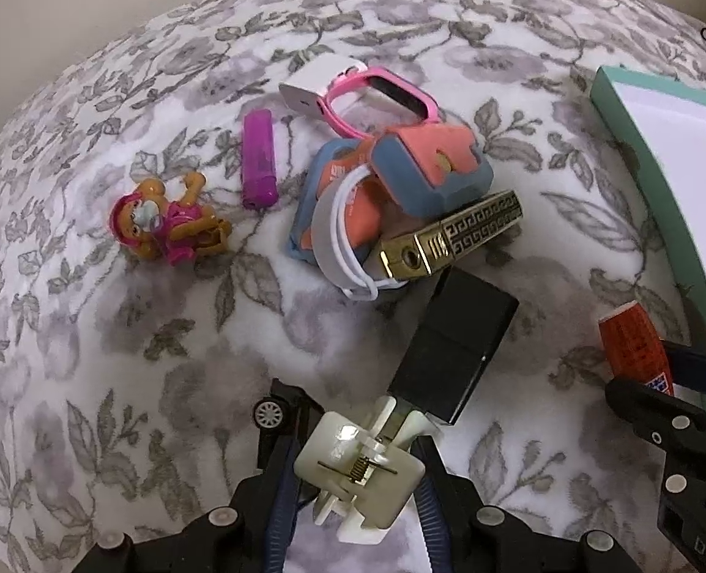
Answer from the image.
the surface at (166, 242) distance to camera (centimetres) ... 18
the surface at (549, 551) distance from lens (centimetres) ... 6
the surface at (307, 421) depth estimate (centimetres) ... 13
